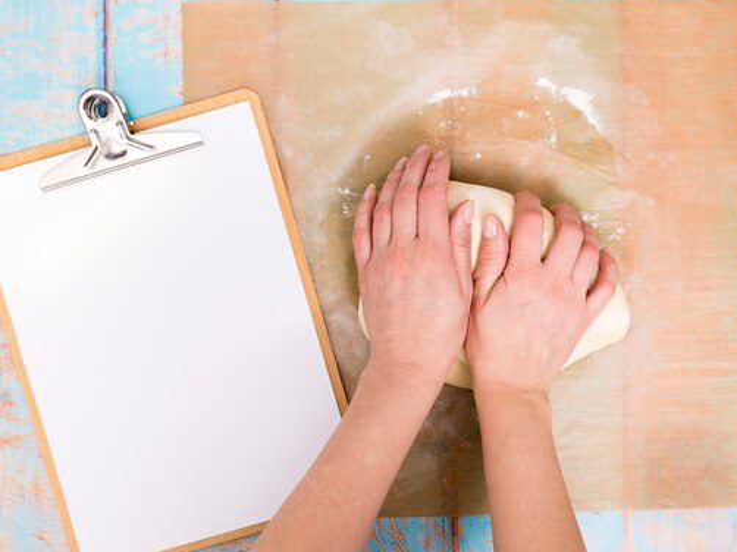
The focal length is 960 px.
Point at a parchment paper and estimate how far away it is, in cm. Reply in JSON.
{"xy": [554, 143], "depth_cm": 73.6}
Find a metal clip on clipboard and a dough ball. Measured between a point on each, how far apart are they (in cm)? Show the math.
Metal clip on clipboard: pixel (112, 143), depth ≈ 71.9 cm
Dough ball: pixel (505, 212), depth ≈ 70.4 cm
Gap across the image ≈ 29.9 cm
Depth gap = 71.9 - 70.4 = 1.5 cm
Straight-line distance = √(gap across the image² + depth gap²) = √(29.9² + 1.5²) = 29.9 cm
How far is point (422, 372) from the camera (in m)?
0.69
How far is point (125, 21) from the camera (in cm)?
73.4
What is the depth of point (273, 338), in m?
0.73
